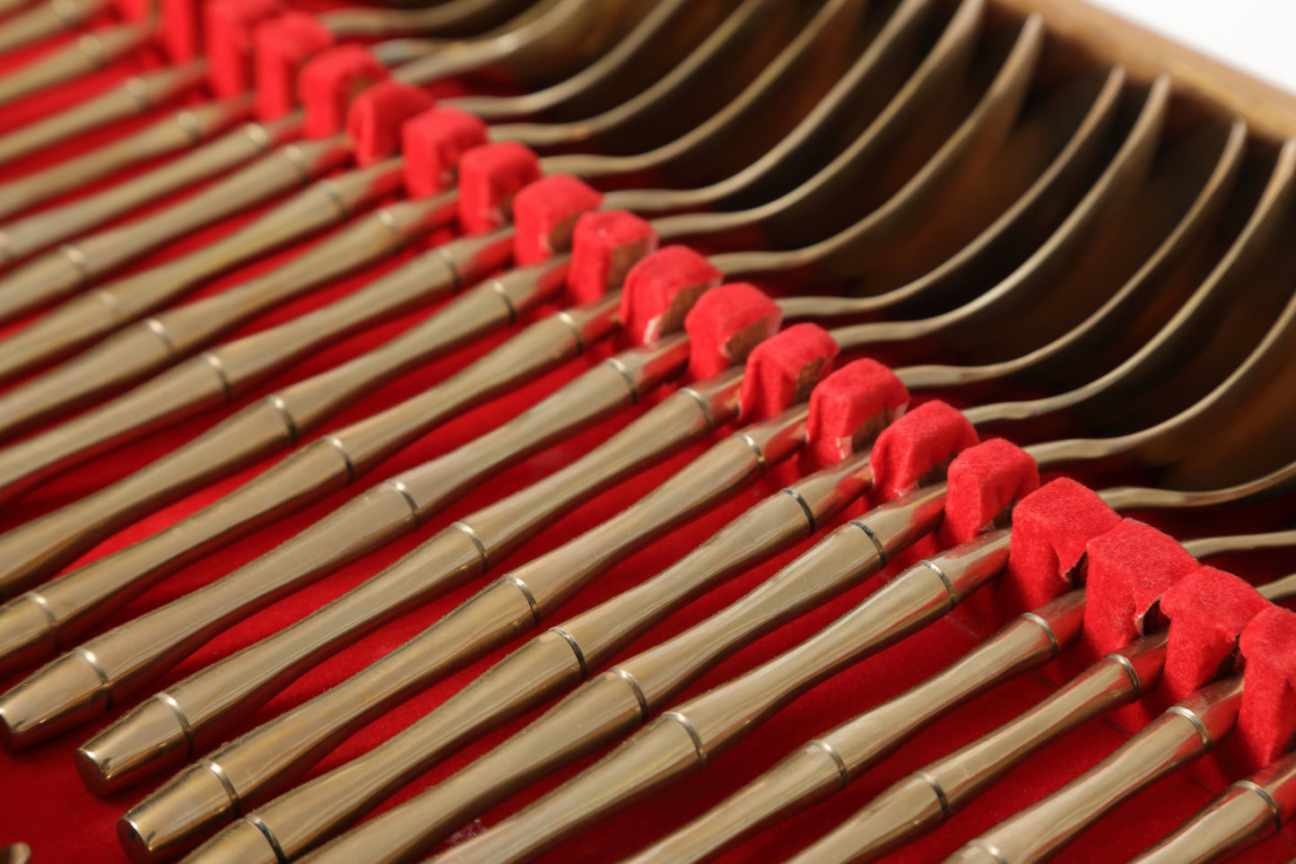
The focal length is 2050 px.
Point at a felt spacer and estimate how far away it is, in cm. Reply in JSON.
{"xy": [1129, 581], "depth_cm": 27.2}
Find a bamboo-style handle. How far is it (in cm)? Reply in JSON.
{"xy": [382, 604], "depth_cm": 27.9}
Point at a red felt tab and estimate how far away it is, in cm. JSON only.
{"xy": [1205, 627], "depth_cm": 26.5}
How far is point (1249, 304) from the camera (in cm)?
31.9
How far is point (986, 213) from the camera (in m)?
0.350
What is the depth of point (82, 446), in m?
0.303
